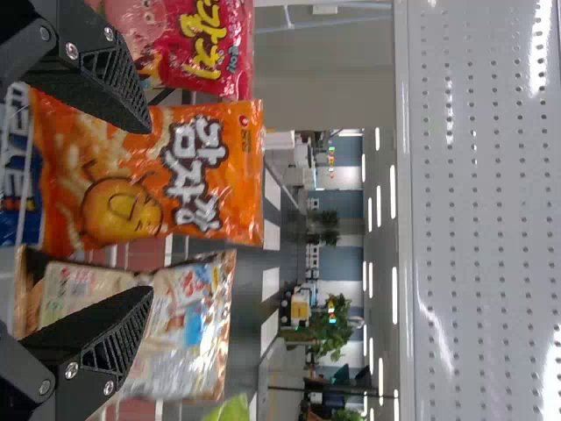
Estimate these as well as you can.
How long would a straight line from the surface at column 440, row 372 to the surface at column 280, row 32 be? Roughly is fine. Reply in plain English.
A string stretched from the surface at column 440, row 372 to the surface at column 280, row 32 would measure 1.7 m.
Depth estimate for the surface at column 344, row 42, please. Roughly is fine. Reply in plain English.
Measured from the camera, the surface at column 344, row 42 is 1.6 m away.
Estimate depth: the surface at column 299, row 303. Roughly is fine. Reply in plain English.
The distance between the lens and the surface at column 299, row 303 is 7.5 m.
